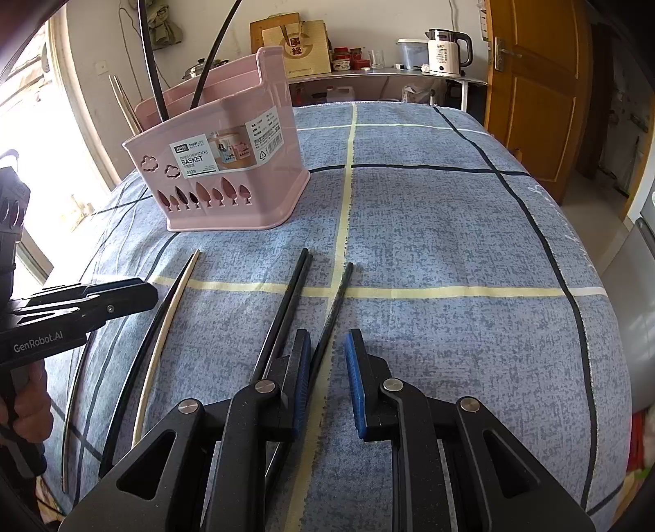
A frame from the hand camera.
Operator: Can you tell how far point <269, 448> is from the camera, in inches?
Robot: Approximately 3.8 inches.
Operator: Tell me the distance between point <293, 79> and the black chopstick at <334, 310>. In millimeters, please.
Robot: Approximately 1269 millimeters.
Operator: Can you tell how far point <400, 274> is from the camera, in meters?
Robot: Approximately 0.149 meters.
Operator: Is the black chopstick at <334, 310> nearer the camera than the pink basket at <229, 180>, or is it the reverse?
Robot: The black chopstick.
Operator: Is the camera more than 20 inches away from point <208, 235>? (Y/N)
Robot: N.
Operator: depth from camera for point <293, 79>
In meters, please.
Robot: Approximately 0.944 meters.
